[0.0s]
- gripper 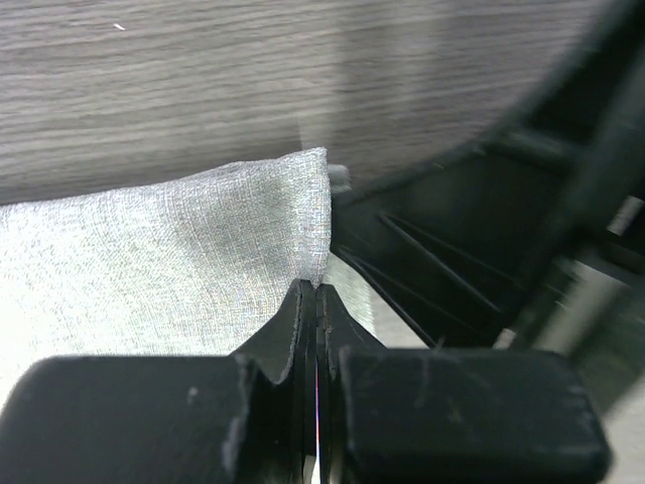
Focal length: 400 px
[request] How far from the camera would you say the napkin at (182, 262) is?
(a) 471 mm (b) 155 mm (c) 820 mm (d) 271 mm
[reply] (b)
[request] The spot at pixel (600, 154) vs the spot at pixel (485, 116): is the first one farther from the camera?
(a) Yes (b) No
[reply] (b)
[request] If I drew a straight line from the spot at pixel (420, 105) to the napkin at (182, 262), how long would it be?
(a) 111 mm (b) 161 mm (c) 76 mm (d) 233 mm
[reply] (a)
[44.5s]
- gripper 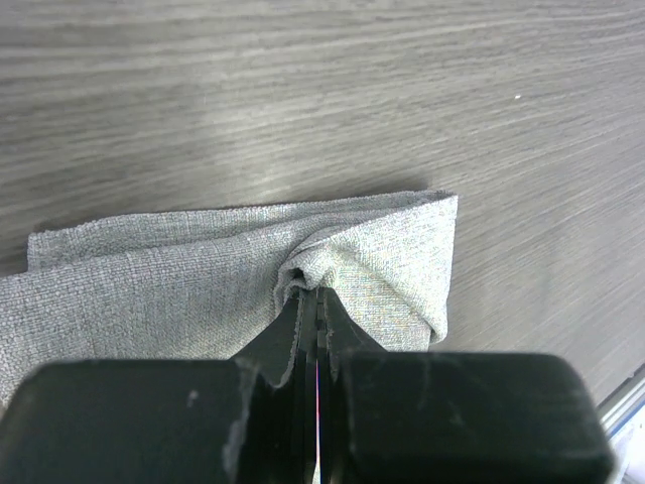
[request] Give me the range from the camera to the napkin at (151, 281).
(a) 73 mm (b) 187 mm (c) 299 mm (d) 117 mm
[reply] (d)
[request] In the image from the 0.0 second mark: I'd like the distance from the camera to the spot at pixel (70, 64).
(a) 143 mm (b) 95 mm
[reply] (a)
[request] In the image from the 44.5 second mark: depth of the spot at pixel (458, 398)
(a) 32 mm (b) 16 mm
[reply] (a)
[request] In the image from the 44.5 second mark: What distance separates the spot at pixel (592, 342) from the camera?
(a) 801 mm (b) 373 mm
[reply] (b)
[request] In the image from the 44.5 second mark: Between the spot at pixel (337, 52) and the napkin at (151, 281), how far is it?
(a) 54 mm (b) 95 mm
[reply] (b)
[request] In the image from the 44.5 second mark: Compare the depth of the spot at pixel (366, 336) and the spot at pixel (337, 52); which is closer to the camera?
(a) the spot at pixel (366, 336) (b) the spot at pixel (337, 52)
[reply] (a)
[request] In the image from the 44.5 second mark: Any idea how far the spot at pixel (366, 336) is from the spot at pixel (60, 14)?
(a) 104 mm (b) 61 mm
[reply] (a)
